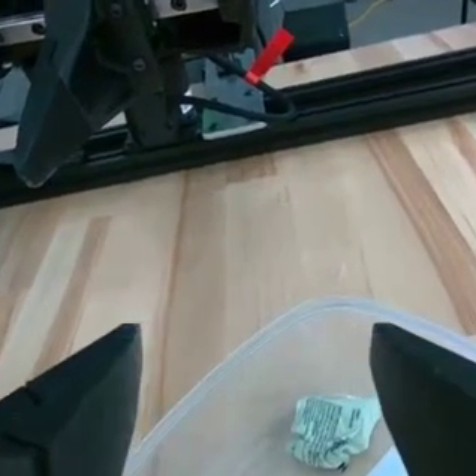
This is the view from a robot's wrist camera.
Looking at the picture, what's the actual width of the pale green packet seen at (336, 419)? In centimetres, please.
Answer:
3.1 centimetres.
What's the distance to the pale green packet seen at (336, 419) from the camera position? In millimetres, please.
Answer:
195 millimetres.
